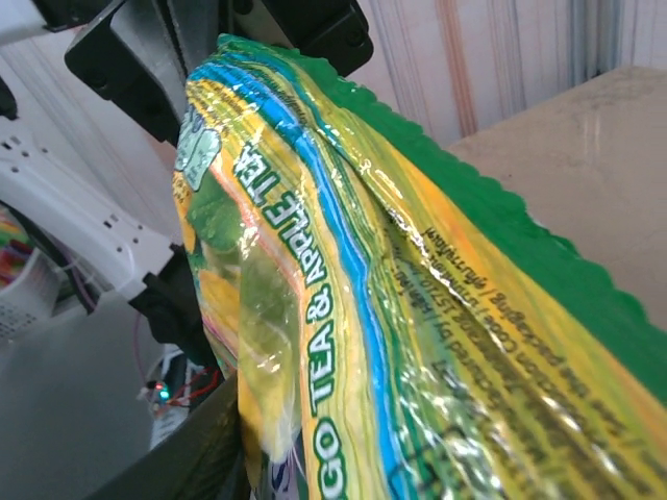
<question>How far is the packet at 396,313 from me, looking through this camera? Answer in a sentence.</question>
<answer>That's 63 mm.</answer>
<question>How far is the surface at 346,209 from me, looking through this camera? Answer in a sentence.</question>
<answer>That's 74 mm.</answer>
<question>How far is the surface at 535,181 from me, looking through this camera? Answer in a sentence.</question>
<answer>That's 561 mm.</answer>
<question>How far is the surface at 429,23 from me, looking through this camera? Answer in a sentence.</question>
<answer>That's 681 mm.</answer>
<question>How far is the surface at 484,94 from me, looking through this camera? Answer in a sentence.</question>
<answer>That's 764 mm.</answer>
